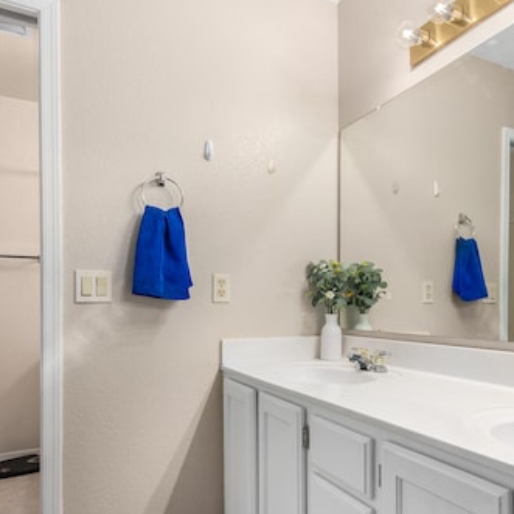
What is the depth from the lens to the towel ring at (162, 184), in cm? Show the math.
Opposite edges: (138, 193), (183, 193)
Actual size across the view ~ 16.6 cm
Size in pixels = 183 - 138 = 45 px
Focal length ~ 470 px
Distance from the camera = focal length * actual size / size in pixels = 470 * 16.6 / 45 = 173.4 cm
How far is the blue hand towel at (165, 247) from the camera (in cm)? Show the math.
Opposite edges: (172, 206), (164, 300)
Actual size across the view ~ 33.3 cm
Size in pixels = sqrt((172 - 164)**2 + (300 - 206)**2) = 94 px
Distance from the camera = focal length * actual size / size in pixels = 470 * 33.3 / 94 = 166.5 cm
